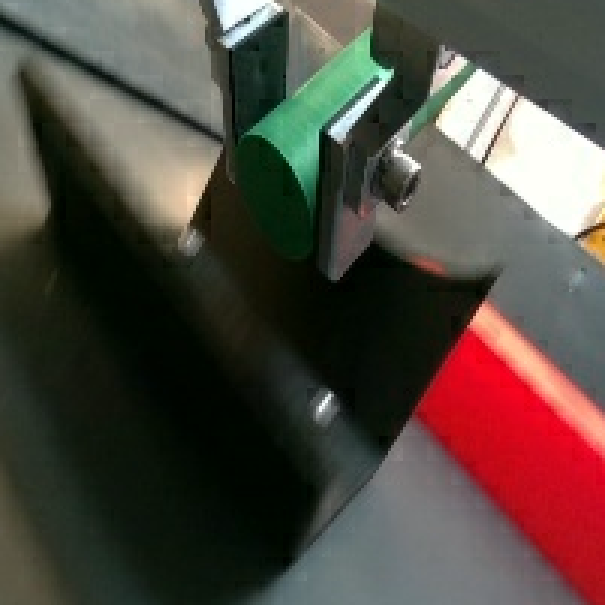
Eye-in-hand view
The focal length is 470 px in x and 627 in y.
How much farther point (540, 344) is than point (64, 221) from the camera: 39.8 centimetres.
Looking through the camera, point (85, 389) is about 11.4 centimetres away.
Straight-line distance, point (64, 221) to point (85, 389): 4.9 centimetres.
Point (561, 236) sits 55.3 centimetres from the camera.
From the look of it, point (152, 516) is 10.2 centimetres from the camera.
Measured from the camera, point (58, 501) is 8.9 centimetres away.
